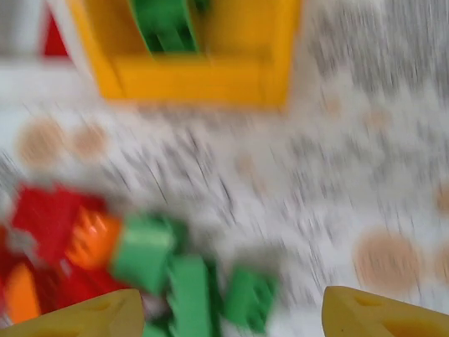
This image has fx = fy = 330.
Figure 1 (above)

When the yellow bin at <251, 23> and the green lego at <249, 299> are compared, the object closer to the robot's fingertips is the green lego.
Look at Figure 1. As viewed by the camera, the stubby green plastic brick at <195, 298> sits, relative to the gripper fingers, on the left.
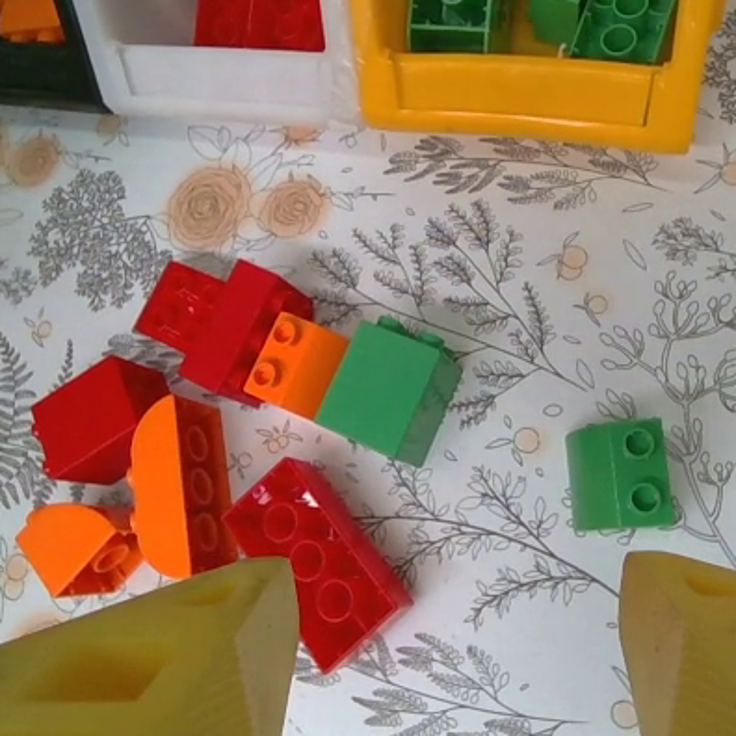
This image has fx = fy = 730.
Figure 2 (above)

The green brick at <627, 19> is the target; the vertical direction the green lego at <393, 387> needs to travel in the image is up.
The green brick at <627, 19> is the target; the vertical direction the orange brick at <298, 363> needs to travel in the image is up.
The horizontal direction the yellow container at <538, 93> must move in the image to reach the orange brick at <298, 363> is left.
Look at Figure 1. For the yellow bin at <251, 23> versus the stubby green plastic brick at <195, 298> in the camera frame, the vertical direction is up.
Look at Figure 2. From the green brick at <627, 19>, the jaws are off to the left as seen in the photo.
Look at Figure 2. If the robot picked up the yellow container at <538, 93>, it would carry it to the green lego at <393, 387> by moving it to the left in the frame.
